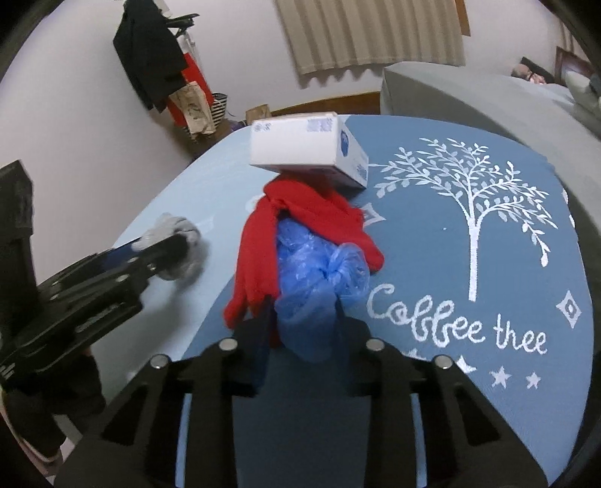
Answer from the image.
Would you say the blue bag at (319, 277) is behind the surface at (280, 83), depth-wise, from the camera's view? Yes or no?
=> no
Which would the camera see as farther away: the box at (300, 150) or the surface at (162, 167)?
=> the surface at (162, 167)
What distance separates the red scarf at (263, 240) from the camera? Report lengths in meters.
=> approximately 0.121 meters
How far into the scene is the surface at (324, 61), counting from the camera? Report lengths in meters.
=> approximately 1.374 meters
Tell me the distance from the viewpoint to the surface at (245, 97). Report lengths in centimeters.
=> approximately 167.5 centimeters
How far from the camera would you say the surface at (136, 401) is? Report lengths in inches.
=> approximately 1.8 inches
